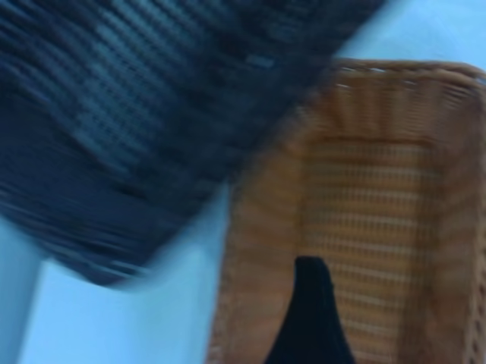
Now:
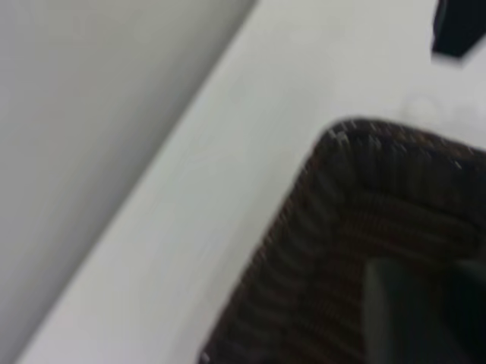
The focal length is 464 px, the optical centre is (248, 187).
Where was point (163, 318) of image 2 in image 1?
[130, 317]
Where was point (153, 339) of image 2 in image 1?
[126, 342]
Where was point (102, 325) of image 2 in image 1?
[67, 342]
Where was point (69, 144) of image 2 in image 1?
out of view
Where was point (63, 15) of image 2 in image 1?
out of view
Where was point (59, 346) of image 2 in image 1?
out of view
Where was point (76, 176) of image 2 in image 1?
out of view
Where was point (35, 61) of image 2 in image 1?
out of view
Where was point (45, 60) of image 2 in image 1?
out of view
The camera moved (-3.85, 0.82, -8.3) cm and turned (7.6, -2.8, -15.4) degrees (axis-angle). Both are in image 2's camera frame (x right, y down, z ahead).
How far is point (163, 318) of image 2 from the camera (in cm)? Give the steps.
Same point in image 1: (130, 317)
Lens distortion: small
Without the rotation = (130, 317) rotated by (-7.6, 2.8, 15.4) degrees = (110, 348)
Shift in x = 110 - 163 = -53 px
Pixels from centre = 110 - 248 = -138 px
Depth = (focal length * move right - pixels from centre * move ahead) / shift = (464 * (-3.85) - (-138) * (-8.3)) / (-53) = (-1786.4 - 1145.4) / (-53) = -2931.8 / (-53) = 55.3 cm
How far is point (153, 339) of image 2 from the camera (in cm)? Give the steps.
Same point in image 1: (126, 342)
Lens distortion: small
Without the rotation = (126, 342) rotated by (-7.6, 2.8, 15.4) degrees = (98, 373)
Shift in x = 98 - 153 = -55 px
Pixels from centre = 98 - 248 = -150 px
Depth = (focal length * move right - pixels from centre * move ahead) / shift = (464 * (-3.85) - (-150) * (-8.3)) / (-55) = (-1786.4 - 1245) / (-55) = -3031.4 / (-55) = 55.1 cm
